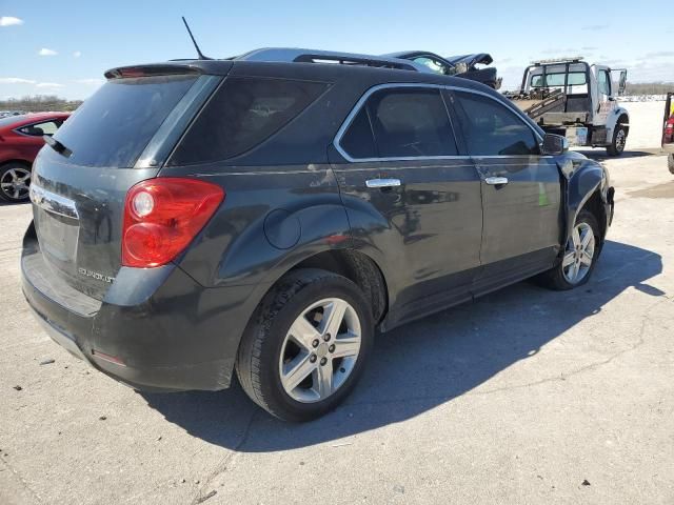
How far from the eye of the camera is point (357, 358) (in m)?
3.05

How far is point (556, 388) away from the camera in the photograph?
318cm

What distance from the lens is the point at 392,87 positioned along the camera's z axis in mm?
3256

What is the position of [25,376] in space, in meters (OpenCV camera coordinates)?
(-1.93, 0.77, 3.37)

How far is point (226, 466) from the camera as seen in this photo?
8.39ft

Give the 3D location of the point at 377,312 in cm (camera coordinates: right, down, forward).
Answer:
(24, 36, 325)

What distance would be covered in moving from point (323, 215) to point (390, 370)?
4.13ft

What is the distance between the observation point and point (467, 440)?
2.71 m

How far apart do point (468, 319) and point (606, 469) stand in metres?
1.84

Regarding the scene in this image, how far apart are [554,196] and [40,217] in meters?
3.62

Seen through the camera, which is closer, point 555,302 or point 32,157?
point 555,302

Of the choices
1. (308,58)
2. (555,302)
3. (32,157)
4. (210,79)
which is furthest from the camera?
(32,157)

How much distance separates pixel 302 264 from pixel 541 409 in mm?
1522

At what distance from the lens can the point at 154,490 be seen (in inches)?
94.2

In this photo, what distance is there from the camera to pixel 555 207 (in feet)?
14.3

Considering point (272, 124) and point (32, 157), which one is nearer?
point (272, 124)

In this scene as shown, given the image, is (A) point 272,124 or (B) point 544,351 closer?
(A) point 272,124

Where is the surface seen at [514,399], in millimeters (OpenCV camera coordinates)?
(1002, 829, 3076)

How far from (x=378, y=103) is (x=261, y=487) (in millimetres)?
2119

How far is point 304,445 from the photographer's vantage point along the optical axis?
2.71 metres

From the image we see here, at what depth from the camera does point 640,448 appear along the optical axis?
2.63 m

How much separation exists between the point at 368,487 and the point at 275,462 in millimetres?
470

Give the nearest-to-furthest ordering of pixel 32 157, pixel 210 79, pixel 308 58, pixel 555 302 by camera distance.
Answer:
pixel 210 79 < pixel 308 58 < pixel 555 302 < pixel 32 157
